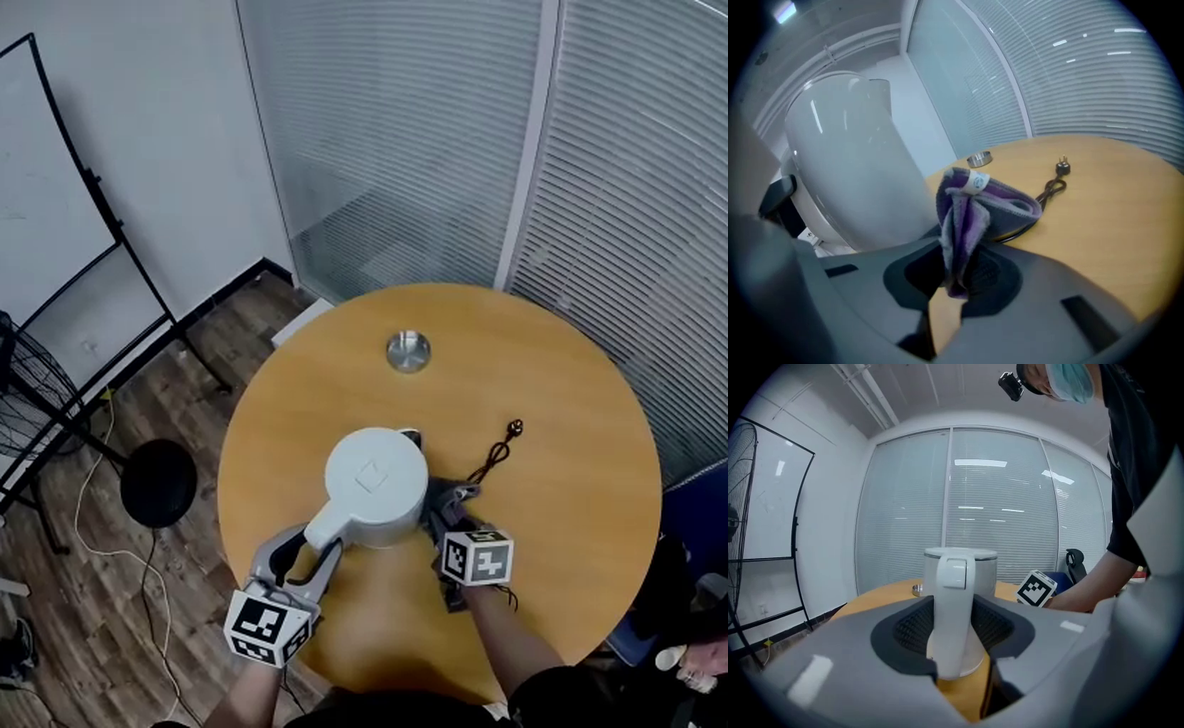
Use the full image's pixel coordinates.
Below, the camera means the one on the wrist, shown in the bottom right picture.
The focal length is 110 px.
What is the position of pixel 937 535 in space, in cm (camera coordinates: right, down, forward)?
(-16.2, -8.1, 91.7)

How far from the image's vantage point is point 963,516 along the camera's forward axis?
0.906 meters

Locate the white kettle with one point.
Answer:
(979, 567)

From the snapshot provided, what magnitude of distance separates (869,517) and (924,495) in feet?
2.254

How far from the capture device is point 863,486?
3.320 ft

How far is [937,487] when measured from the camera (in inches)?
36.36

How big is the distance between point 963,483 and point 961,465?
213mm

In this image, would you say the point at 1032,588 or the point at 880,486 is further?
the point at 880,486

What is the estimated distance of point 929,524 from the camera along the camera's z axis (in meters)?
0.924

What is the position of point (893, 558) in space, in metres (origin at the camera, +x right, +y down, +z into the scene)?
(-0.601, 0.137, 0.951)

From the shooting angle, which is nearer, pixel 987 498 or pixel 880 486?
pixel 987 498

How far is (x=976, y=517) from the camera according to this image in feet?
2.944

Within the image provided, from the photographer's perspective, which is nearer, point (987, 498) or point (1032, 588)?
point (1032, 588)

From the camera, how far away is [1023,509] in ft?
2.824

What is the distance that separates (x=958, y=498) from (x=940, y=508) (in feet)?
0.597

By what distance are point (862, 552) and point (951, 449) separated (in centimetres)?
151.1

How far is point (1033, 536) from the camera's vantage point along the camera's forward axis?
0.852 metres

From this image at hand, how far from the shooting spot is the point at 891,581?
0.949m
